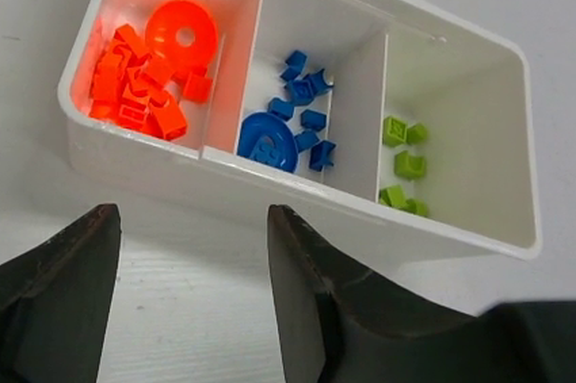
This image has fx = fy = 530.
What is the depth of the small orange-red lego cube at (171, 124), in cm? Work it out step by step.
True span ≈ 2.1 cm
Endpoints: (164, 104), (177, 137)
Apparent span = √((177 − 164)² + (137 − 104)²) = 35 px
Distance from the camera = focal length × true span ÷ apparent span = 530 × 2.1 ÷ 35 = 31.8 cm
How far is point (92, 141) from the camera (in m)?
0.240
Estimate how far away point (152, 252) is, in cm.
30.8
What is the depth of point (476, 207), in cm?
33.1
